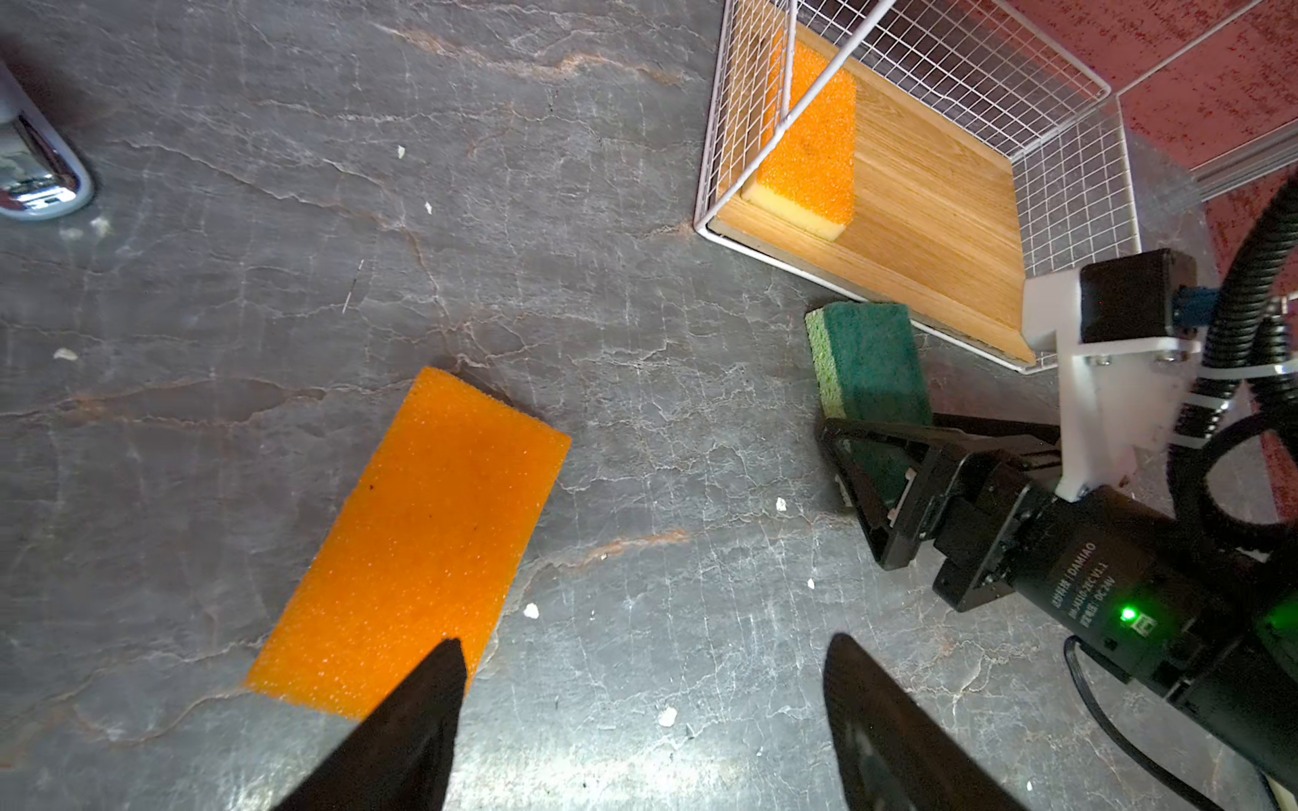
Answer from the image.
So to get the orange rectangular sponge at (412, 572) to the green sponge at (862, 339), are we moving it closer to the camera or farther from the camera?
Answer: farther
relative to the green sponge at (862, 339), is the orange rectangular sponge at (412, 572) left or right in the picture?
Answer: left
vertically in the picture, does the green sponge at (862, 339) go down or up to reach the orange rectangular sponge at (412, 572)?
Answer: down
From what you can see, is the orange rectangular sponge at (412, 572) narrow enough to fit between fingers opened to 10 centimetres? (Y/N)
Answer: Y
